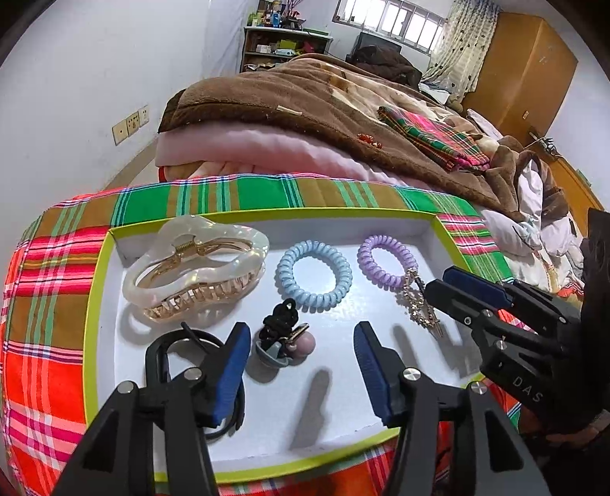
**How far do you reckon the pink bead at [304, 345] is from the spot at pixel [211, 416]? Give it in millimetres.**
78 mm

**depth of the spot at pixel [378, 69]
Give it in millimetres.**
1572 mm

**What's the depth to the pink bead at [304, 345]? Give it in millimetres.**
129 mm

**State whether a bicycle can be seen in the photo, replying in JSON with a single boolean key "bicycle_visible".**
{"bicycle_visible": false}

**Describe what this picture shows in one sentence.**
Black and blue gripper fingers reach over a white tray with a green rim that holds several hair accessories on a plaid cloth, with a blanket-covered bed behind it.

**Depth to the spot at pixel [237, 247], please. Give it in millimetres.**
138 mm

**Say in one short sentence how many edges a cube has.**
A cube has 12 edges.

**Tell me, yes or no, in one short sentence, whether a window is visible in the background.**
Yes, there is a window at the back of the room.

